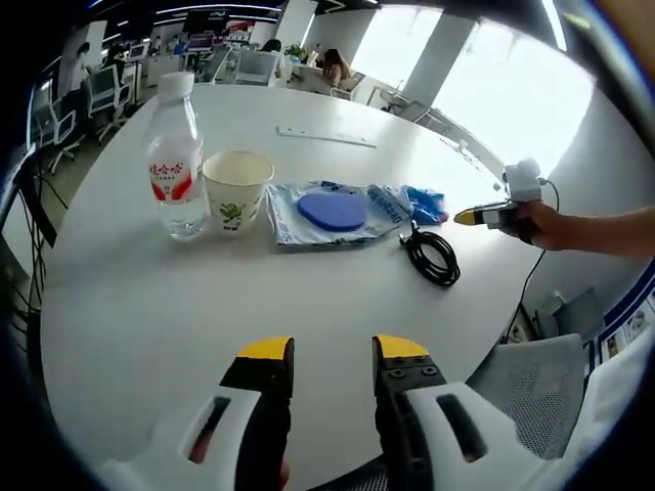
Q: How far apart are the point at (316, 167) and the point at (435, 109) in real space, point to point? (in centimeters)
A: about 284.4 centimetres
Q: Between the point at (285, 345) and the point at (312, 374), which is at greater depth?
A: the point at (312, 374)
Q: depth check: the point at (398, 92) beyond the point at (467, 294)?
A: yes
